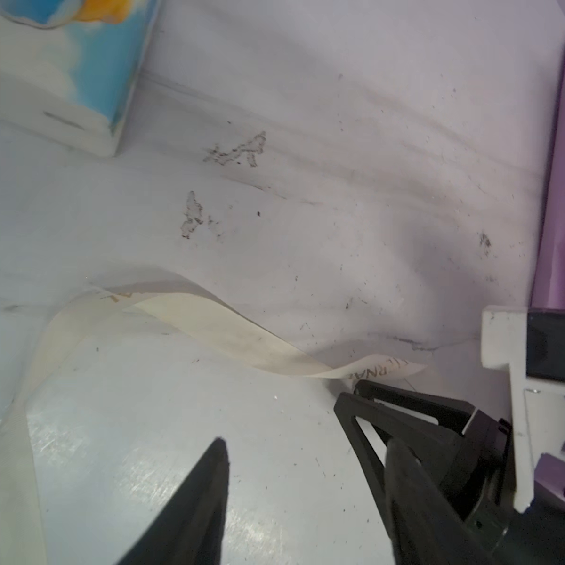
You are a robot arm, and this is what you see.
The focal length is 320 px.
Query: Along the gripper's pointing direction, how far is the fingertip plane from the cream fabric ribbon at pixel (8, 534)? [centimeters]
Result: About 3.1 cm
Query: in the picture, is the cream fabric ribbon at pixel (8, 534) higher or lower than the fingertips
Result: Lower
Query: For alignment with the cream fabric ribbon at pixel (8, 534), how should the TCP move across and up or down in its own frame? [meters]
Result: Left by 0.153 m / down by 0.095 m
